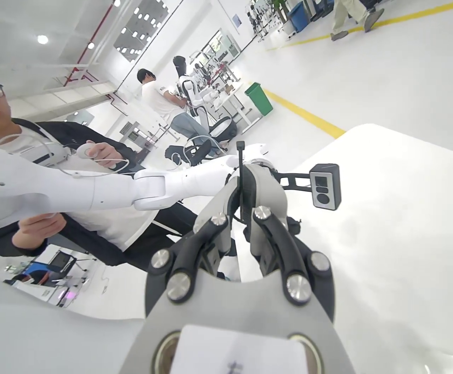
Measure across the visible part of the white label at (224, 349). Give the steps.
Actual size ≈ 3.9 cm
Edge pixels: (176, 349), (305, 349)
Size in the image = 305 − 176 = 129 px
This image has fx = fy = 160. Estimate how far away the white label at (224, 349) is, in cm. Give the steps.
Depth = focal length × actual size ÷ size in the image = 160 × 3.9 ÷ 129 = 4.8 cm
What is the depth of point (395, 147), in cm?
42.2
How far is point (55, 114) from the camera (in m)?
4.323
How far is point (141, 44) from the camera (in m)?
5.424
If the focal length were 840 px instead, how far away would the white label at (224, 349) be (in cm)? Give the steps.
Depth = focal length × actual size ÷ size in the image = 840 × 3.9 ÷ 129 = 25.4 cm
